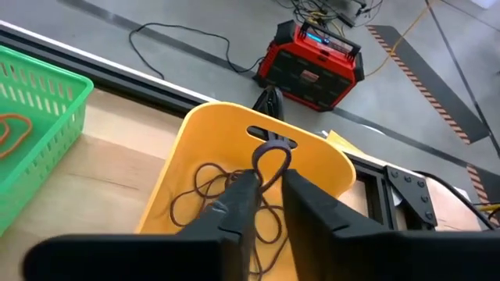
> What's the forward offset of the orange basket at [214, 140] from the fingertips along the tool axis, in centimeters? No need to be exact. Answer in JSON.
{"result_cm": 12}
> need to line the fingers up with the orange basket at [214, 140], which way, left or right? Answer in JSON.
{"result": "left"}
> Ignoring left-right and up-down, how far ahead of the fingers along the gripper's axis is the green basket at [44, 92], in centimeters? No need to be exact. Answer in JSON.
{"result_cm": 11}
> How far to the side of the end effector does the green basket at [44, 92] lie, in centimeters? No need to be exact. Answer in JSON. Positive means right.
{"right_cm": -18}
